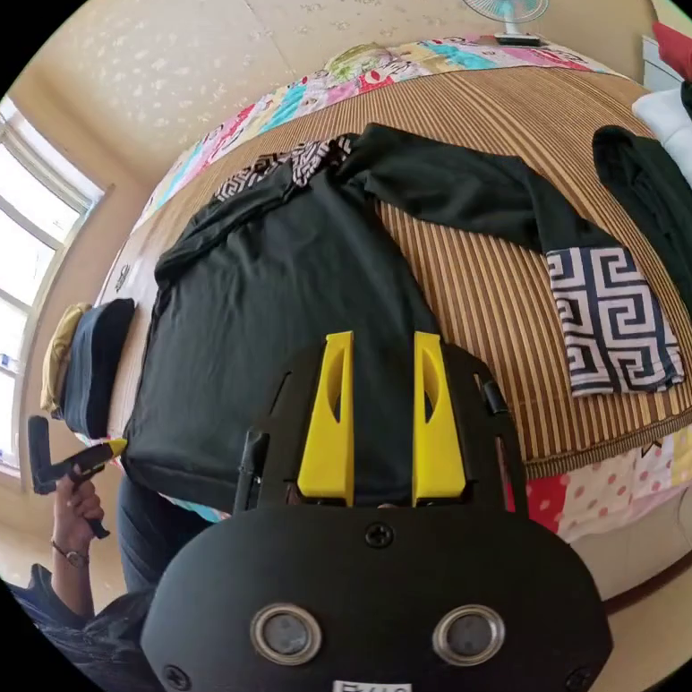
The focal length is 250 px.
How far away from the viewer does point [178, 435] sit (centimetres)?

Maybe 24.9 cm.

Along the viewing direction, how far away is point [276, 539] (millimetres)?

Roughly 45 mm.

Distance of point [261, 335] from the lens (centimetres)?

Maybe 24.9 cm.

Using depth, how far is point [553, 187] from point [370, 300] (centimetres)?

Best guess: 20.8 cm.

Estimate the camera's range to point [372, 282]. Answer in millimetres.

Close to 211 mm.

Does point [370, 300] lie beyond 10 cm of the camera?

yes

